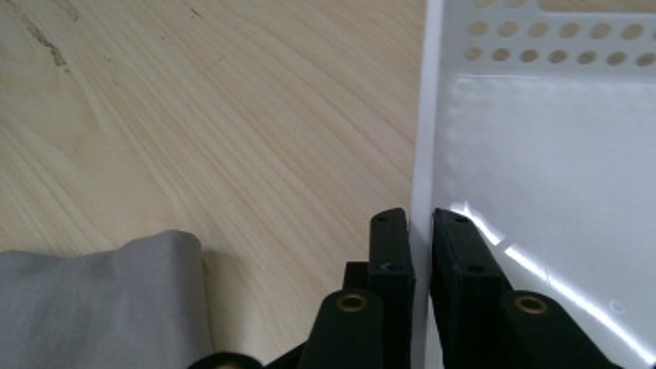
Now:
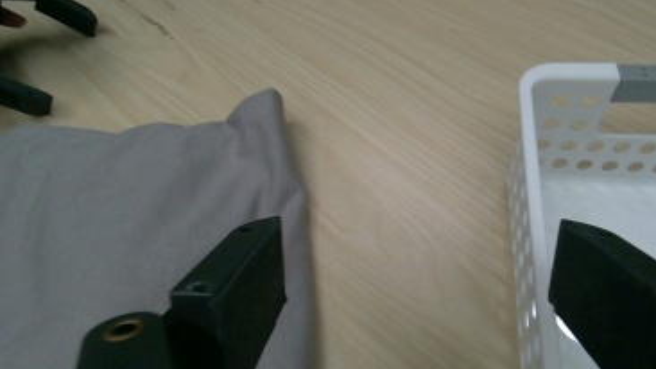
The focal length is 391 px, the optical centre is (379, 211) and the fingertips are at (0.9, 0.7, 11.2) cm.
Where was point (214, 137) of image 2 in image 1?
[90, 290]
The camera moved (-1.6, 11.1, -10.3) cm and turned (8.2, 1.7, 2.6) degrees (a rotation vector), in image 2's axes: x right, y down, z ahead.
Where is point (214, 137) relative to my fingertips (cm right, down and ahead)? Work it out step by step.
Same point in image 1: (90, 290)
Lens distortion: small
Corrected for the turn = (90, 290) rotated by (-8.2, -1.7, -2.6) degrees = (64, 368)
Disparity in y = 368 − 137 = 231 px
Pixels from centre = 368 − 211 = 157 px
Depth = (focal length × move down − pixels from centre × move ahead) / disparity = (391 × 11.1 − 157 × (-10.3)) / 231 = (4340.1 − (-1617.1)) / 231 = 5957.2 / 231 = 25.8 cm
Right of the camera = (x − centre x) × depth / focal length = (214 − 379) × 25.8 / 391 = -10.9 cm
Down from the camera = (y − centre y) × depth / focal length = (137 − 211) × 25.8 / 391 = -4.9 cm
From the fingertips = (right, down, depth) − fingertips = (-10.9, -4.9, 25.8) − (0.9, 0.7, 11.2) = (-11.8, -5.6, 14.6) cm
Between the fingers? no
